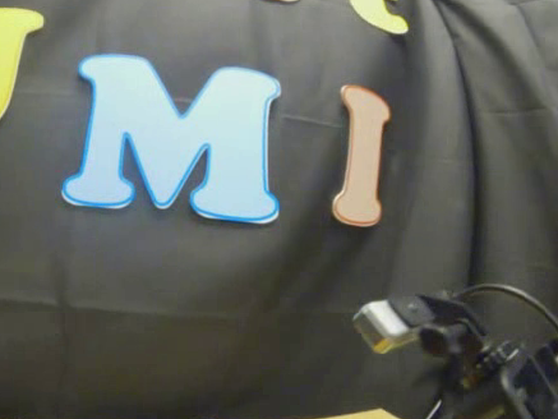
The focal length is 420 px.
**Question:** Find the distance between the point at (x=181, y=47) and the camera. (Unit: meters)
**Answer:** Its depth is about 0.808 m.

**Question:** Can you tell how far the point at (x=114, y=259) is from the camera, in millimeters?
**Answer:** Estimated at 698 mm.

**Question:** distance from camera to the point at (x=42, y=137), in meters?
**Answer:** Maybe 0.660 m.

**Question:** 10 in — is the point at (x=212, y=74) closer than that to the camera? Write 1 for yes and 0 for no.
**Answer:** 0

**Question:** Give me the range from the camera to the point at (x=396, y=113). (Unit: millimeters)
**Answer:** Close to 1033 mm.

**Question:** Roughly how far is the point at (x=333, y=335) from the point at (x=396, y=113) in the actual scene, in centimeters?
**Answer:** Just about 63.4 cm.

